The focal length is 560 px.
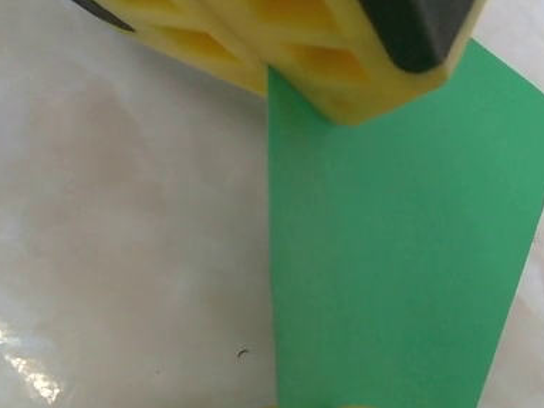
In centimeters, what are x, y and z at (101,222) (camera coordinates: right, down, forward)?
(-3.4, 0.4, 11.4)

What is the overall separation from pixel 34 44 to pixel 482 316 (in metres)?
0.118

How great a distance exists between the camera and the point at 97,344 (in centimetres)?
10.6

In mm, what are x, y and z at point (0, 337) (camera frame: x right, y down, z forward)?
(-48, 24, 101)

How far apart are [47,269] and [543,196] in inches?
5.03

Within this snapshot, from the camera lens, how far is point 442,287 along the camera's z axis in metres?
0.130

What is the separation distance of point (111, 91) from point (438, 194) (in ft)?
0.263

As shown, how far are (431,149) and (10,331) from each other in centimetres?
10.2

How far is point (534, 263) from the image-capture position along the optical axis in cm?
14.4

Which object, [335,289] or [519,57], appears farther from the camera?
[519,57]

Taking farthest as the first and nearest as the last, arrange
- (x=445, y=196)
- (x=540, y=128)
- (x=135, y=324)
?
(x=540, y=128) > (x=445, y=196) > (x=135, y=324)

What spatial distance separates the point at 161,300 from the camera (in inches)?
4.40

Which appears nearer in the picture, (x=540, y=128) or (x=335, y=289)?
(x=335, y=289)

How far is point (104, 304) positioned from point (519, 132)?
0.396 ft

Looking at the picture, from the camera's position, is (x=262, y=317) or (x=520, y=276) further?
(x=520, y=276)

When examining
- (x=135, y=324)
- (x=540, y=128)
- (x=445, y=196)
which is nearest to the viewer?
(x=135, y=324)

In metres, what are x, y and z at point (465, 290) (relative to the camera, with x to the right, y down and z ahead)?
(0.047, 0.021, 0.132)

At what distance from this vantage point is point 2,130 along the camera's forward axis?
114 millimetres

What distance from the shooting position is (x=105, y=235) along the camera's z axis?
0.113 meters

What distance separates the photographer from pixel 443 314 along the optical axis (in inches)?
5.02

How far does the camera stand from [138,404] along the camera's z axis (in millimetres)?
104

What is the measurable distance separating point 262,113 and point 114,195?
40mm

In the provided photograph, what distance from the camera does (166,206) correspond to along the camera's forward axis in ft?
0.390
